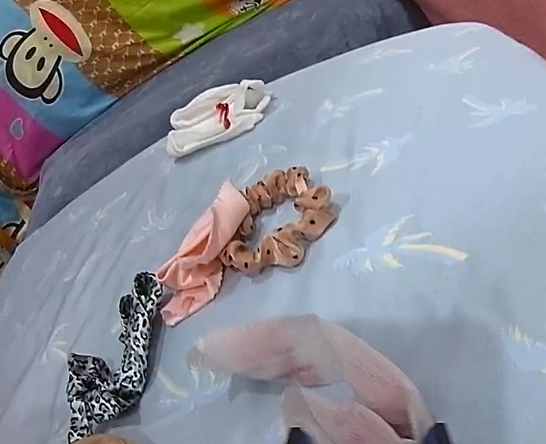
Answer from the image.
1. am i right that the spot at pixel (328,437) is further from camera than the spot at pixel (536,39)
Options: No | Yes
No
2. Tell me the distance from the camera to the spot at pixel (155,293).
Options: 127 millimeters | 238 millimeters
238 millimeters
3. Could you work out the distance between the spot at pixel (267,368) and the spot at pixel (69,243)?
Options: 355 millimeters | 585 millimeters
355 millimeters
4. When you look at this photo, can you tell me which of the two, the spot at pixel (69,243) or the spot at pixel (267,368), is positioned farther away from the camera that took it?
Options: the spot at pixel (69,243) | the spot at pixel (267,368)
the spot at pixel (69,243)
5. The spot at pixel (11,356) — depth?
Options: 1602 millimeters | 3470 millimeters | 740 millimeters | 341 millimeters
341 millimeters
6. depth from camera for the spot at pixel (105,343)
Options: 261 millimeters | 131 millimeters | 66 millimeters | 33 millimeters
261 millimeters
